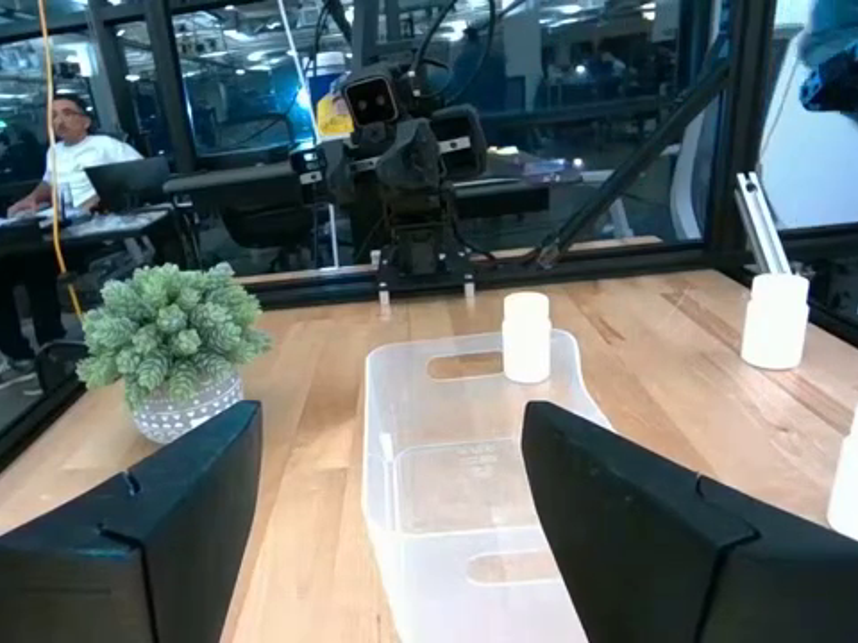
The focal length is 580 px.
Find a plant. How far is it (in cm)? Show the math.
Location: (170, 333)
Endpoints: (87, 347), (256, 317)
Apparent size = √((256 - 87)² + (347 - 317)²) = 172 px
Actual size ≈ 13.0 cm
Distance = focal length × actual size / apparent size = 580 × 13.0 / 172 = 43.8 cm
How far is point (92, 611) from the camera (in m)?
0.041
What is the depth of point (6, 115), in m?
3.297
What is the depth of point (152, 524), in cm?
6.2
